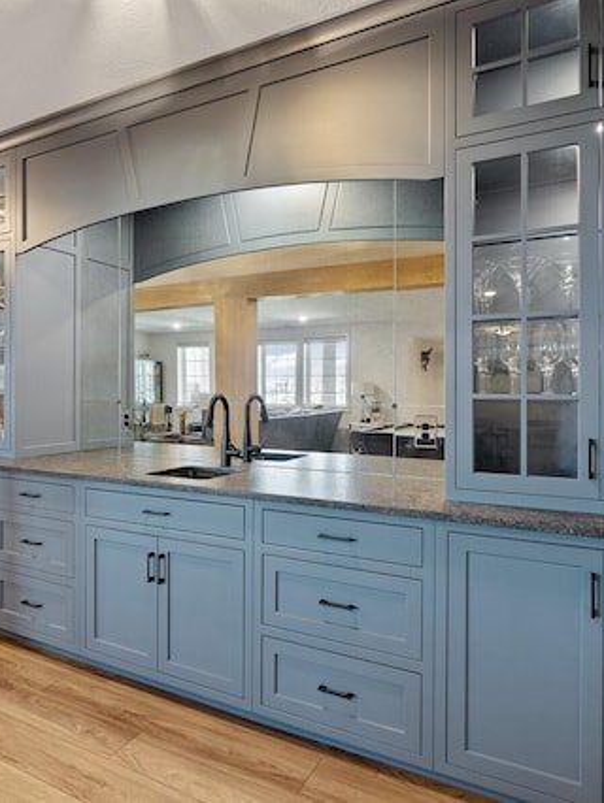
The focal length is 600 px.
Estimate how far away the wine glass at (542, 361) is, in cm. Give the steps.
Opposite edges: (545, 320), (545, 393)
True span ~ 24.3 cm
Span in the image = 393 - 320 = 73 px
Depth = focal length * true span / span in the image = 600 * 24.3 / 73 = 199.7 cm
